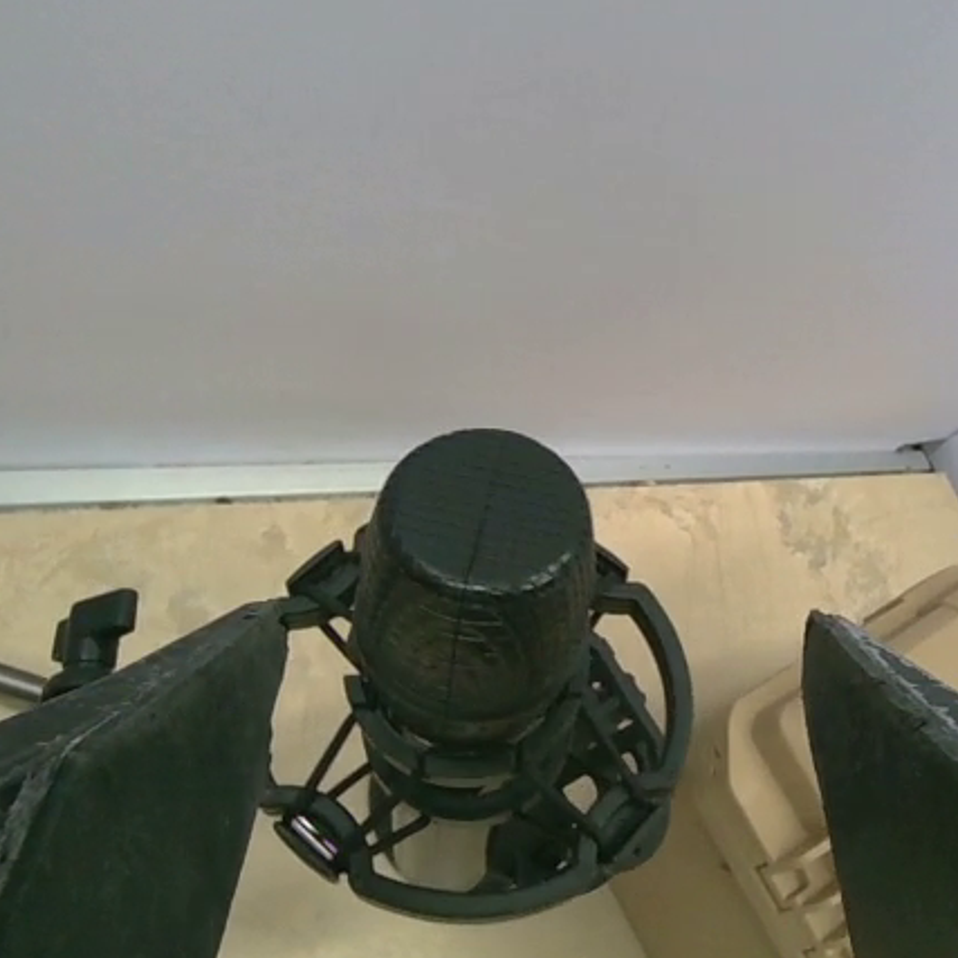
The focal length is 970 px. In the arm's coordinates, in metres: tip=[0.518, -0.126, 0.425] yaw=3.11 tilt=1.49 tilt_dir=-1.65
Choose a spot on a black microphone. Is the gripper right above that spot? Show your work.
Black microphone: at (523, 759)
Going straight down, the gripper lands at: (467, 702)
Error right in the image ≈ 0.021 m
Error up in the image ≈ 0.001 m
Image right, in the arm's axes = (cos(yaw), sin(yaw)) = (cos(3.11), sin(3.11)) = (-1.000, 0.032)
Image up, in the arm's axes = (-sin(yaw), cos(yaw)) = (-0.032, -1.000)
Move = error right × image right + error up × image up = 0.021 × (-1.000, 0.032) + 0.001 × (-0.032, -1.000) = (-0.021, 0.000) m
New position = tip + move = (0.518, -0.126) + (-0.021, 0.000) = (0.497, -0.126) m
Distance to move = √((-0.021)² + 0.000²) = 0.021 m
Lined up (within 0.02 m)? 0.021 ≥ 0.02, so no
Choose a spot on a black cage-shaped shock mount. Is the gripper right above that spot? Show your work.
Black cage-shaped shock mount: at (564, 844)
Going straight down, the gripper lands at: (467, 702)
Error right in the image ≈ 0.037 m
Error up in the image ≈ -0.010 m
Image right, in the arm's axes = (cos(yaw), sin(yaw)) = (cos(3.11), sin(3.11)) = (-1.000, 0.032)
Image up, in the arm's axes = (-sin(yaw), cos(yaw)) = (-0.032, -1.000)
Move = error right × image right + error up × image up = 0.037 × (-1.000, 0.032) + (-0.010) × (-0.032, -1.000) = (-0.037, 0.011) m
New position = tip + move = (0.518, -0.126) + (-0.037, 0.011) = (0.481, -0.115) m
Distance to move = √((-0.037)² + 0.011²) = 0.039 m
Lined up (within 0.02 m)? 0.039 ≥ 0.02, so no
